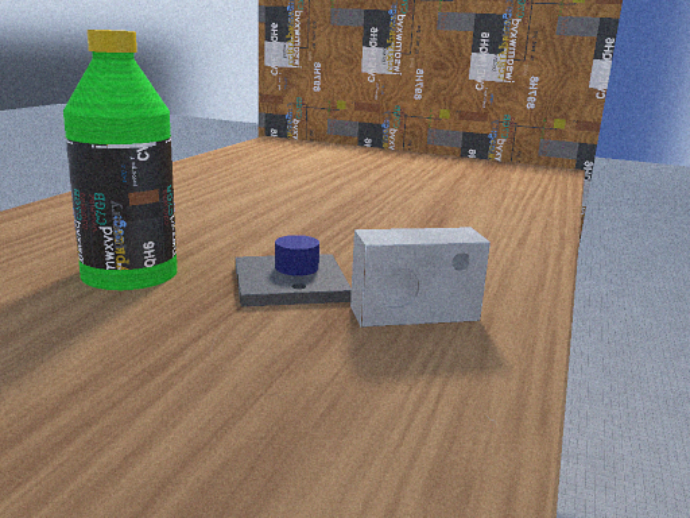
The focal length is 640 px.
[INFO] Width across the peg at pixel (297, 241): 32 mm
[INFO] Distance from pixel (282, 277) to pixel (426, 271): 110 mm
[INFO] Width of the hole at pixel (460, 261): 12 mm
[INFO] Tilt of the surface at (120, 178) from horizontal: 90°
